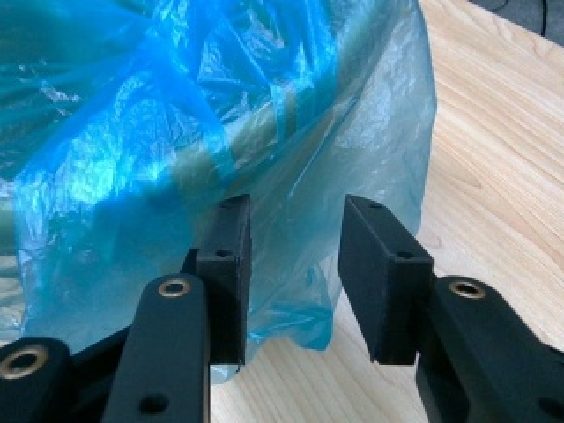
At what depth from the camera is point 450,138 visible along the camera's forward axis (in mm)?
337

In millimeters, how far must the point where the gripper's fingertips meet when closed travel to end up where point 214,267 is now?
44

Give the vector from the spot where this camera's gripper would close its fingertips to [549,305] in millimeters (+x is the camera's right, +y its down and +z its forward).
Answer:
(172, 55, 147)

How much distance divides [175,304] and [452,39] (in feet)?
1.43

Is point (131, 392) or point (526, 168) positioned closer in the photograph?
point (131, 392)

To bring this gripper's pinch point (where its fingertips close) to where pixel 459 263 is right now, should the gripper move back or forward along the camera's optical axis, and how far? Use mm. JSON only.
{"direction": "forward", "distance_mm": 166}

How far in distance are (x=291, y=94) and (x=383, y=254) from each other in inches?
1.87

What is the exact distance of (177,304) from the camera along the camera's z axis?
6.4 cm

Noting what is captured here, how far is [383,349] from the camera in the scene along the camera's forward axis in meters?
0.08

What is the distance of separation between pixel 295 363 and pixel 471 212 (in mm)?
174

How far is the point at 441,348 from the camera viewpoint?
68 mm

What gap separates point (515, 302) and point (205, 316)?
264 millimetres

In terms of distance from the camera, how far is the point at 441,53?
0.40 meters

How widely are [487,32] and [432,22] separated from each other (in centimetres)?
5.5

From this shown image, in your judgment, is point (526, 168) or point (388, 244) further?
point (526, 168)

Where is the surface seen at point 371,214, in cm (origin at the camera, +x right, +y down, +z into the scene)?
(2.1, 0.1, 9.2)

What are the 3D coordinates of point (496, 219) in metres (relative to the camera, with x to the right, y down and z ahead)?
(0.159, 0.006, 0.295)

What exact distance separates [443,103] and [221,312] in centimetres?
34.7

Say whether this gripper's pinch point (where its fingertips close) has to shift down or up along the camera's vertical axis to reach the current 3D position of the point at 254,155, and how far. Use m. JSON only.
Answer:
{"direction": "up", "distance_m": 0.021}

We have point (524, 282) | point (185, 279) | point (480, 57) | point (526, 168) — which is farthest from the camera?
point (480, 57)

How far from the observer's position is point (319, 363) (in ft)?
0.81

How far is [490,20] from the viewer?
16.42 inches

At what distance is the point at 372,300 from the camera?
82mm

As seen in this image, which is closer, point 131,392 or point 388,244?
point 131,392

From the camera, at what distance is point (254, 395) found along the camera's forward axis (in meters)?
0.24

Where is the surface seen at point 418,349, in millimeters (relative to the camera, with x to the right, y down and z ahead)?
(26, 27, 76)

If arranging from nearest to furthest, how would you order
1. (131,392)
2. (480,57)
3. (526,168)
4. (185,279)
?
(131,392), (185,279), (526,168), (480,57)
